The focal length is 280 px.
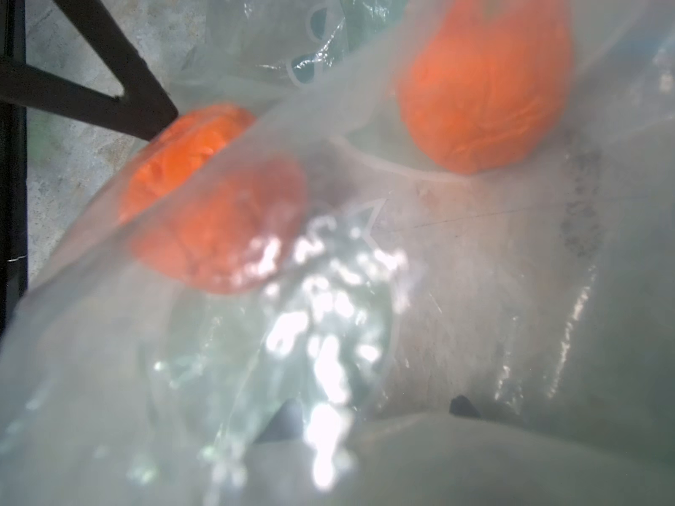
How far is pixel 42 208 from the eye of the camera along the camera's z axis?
20.2cm

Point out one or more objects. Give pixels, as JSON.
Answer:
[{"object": "bag", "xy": [319, 334]}]

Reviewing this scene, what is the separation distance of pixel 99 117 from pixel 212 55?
12.5 centimetres

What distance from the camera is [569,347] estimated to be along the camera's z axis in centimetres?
9.4

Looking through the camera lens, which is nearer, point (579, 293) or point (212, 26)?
point (579, 293)

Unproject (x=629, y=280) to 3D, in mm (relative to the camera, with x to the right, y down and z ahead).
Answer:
(107, 9, 93)

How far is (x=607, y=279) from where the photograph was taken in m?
0.095

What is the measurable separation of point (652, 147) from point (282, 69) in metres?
0.186

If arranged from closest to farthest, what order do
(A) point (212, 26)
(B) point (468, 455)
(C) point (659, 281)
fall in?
(B) point (468, 455) < (C) point (659, 281) < (A) point (212, 26)

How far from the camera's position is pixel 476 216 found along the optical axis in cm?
11.5

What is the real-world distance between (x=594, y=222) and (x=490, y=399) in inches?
2.99

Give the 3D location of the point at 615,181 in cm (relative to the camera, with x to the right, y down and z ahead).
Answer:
(11.2, -2.7, 10.2)

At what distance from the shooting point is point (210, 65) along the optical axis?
201mm

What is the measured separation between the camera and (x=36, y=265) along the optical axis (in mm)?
188

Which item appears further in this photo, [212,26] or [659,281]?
[212,26]

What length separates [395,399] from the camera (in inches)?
4.15

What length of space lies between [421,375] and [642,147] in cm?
12.4

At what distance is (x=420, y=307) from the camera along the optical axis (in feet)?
0.369
